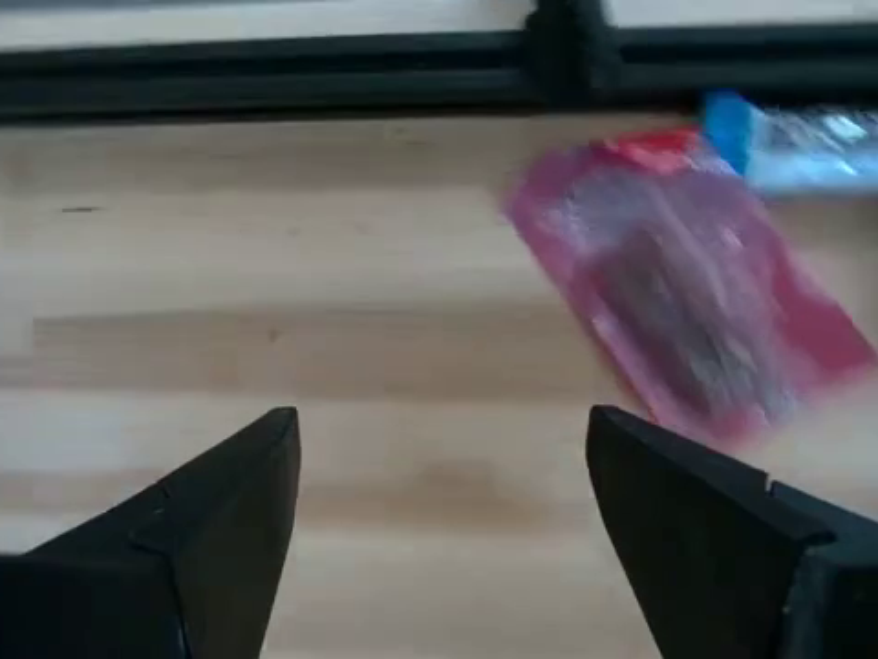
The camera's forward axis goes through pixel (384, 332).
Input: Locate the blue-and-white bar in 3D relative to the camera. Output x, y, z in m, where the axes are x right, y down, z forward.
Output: (0.135, -0.059, 0.181)
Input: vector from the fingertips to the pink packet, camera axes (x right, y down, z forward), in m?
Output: (0.081, -0.033, 0.079)
